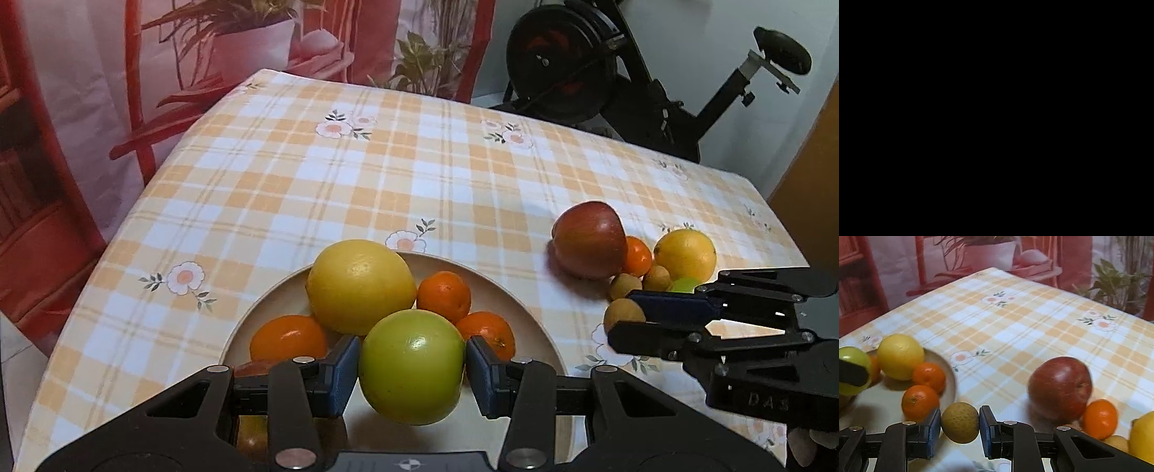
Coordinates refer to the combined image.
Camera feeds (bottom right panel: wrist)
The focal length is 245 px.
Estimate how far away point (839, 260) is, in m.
0.58
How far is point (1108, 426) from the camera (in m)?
0.17
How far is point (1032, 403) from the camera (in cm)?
21.0
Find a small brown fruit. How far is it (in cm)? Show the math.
Pixel: (960, 426)
Endpoints: (960, 401), (960, 444)
Apparent size = 444 − 401 = 43 px
True size ≈ 2.4 cm
Depth = focal length × true size ÷ apparent size = 245 × 2.4 ÷ 43 = 13.7 cm
